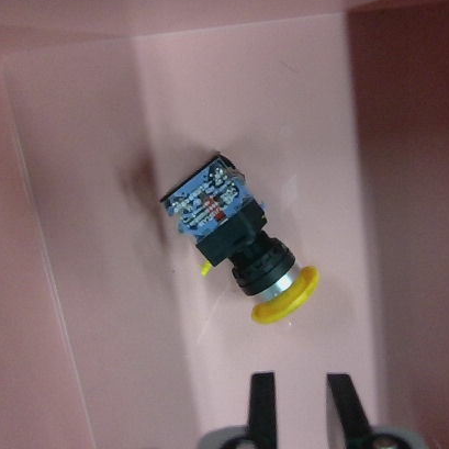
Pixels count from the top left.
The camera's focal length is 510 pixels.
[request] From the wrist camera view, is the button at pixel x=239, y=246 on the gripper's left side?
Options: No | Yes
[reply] Yes
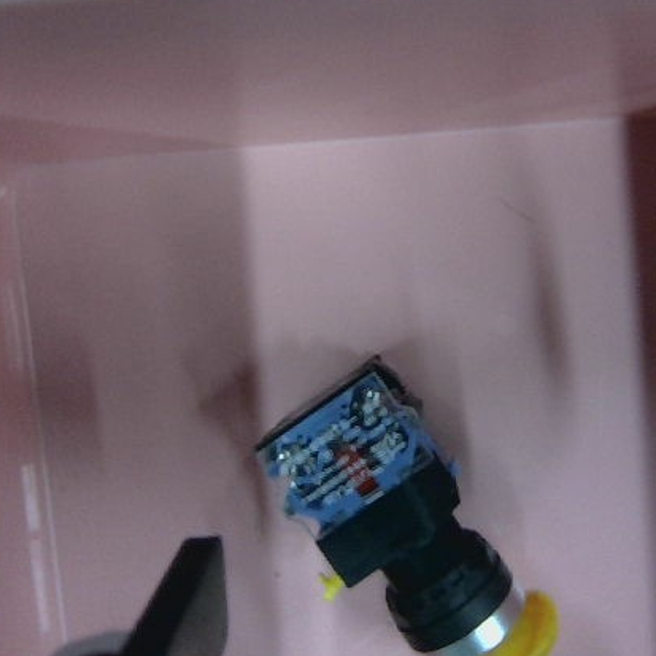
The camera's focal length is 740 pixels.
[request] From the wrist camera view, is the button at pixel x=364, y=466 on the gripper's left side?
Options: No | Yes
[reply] Yes
